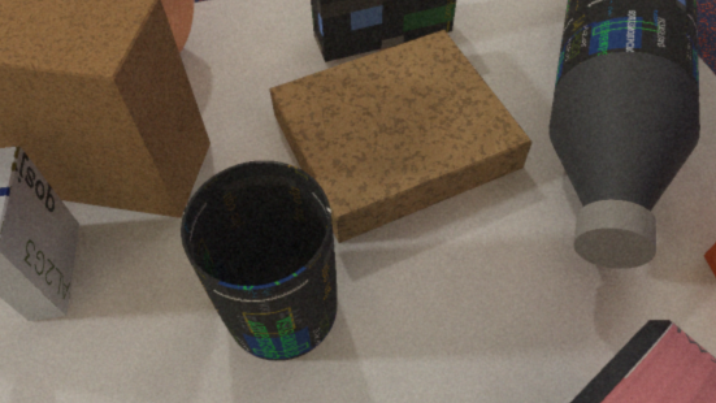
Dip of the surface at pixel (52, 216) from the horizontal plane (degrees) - 90 deg
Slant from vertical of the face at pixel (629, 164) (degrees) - 65 deg
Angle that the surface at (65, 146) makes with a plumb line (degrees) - 0 deg
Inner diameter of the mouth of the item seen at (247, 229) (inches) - 1.9 inches
